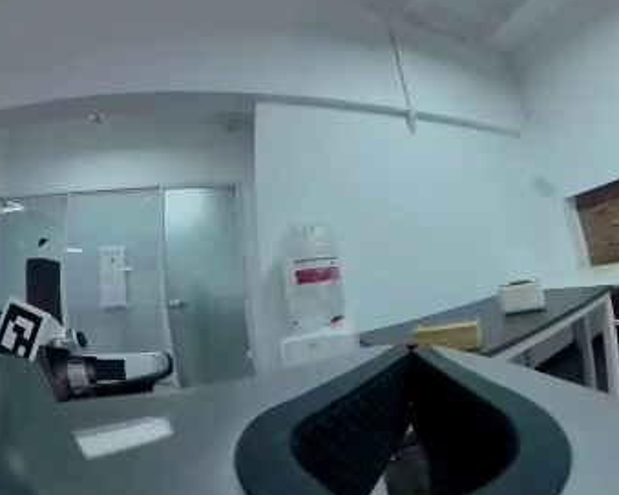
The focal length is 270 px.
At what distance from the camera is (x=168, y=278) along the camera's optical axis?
10.719ft

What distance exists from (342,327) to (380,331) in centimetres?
31.9

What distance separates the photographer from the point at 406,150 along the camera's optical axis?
1643mm

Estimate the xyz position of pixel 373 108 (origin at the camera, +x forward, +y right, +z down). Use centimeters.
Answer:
(163.1, 36.5, -89.5)

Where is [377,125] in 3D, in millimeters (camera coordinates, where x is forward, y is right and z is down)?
(1643, 394, -786)

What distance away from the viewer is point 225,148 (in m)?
3.56

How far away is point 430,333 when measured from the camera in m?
0.83

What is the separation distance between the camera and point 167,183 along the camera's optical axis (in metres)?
3.39

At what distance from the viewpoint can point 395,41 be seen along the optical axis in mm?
1728

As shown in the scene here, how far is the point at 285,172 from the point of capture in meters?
1.52

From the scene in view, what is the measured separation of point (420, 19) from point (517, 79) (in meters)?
1.16

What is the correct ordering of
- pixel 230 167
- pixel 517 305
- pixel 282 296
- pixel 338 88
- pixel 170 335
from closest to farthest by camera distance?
pixel 517 305 < pixel 282 296 < pixel 338 88 < pixel 170 335 < pixel 230 167

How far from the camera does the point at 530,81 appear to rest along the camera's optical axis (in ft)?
5.64

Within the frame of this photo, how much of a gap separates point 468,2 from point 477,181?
5.220 ft

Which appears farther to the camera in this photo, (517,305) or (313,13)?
(313,13)

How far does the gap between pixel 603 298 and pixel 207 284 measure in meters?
3.55

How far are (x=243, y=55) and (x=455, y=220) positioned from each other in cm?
169.9

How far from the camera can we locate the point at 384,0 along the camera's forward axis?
5.636 feet

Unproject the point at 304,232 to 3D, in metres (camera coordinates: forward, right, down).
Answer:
(1.190, -0.024, -0.060)

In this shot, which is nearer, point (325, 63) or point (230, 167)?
point (325, 63)

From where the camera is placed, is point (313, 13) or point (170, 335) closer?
point (313, 13)

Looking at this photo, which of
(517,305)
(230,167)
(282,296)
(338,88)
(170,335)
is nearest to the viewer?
(517,305)

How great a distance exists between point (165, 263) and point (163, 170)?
1.09 m
